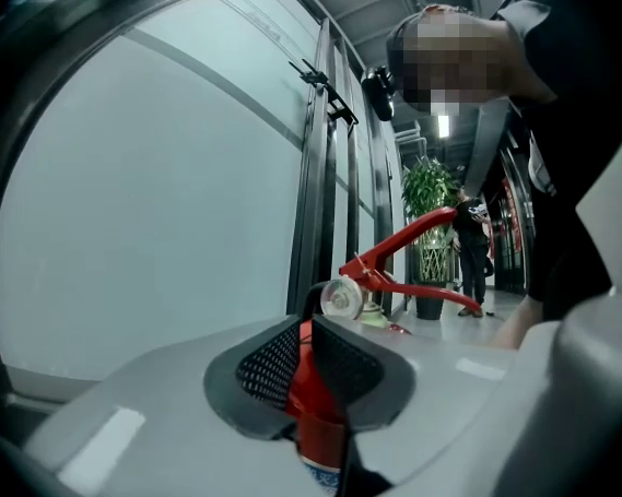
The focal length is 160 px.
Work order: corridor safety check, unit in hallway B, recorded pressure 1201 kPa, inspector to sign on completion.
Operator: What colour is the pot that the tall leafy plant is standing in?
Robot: Black
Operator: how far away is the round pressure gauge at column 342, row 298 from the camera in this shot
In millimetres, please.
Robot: 125
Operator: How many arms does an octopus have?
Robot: An octopus has eight arms.
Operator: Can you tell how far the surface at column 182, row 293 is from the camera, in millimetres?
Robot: 217
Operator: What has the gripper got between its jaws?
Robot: It has what looks like a red fire extinguisher between its jaws.
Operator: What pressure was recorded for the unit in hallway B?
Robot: The recorded pressure was 1201 kPa.
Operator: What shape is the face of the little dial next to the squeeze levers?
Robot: Round
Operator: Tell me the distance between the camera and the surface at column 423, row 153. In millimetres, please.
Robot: 2411
